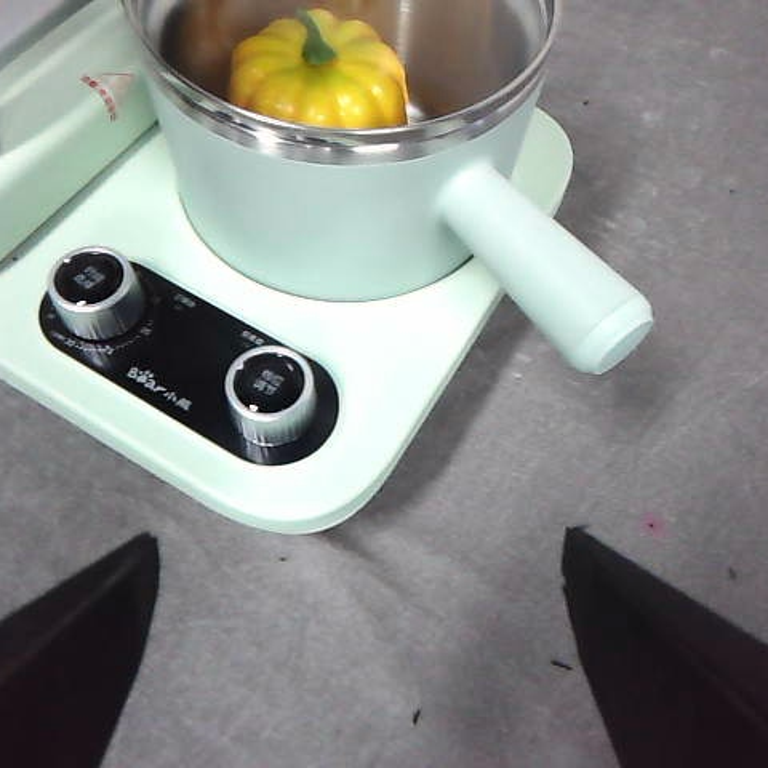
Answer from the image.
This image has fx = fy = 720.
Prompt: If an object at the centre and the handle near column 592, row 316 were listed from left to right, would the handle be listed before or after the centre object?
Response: after

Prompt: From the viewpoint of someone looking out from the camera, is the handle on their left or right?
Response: right

